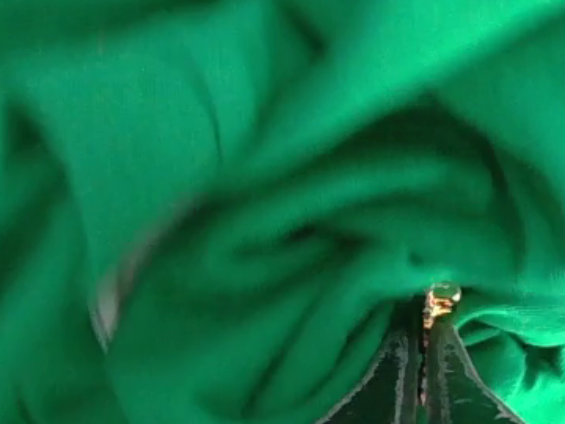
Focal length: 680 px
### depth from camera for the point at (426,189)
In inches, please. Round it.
~6 in

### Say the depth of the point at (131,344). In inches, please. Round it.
~6 in

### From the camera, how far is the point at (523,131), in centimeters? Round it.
~14 cm

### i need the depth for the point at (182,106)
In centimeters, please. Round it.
~14 cm

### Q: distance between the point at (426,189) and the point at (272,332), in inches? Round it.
~2 in

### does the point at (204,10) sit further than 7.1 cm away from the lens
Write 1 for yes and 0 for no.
1

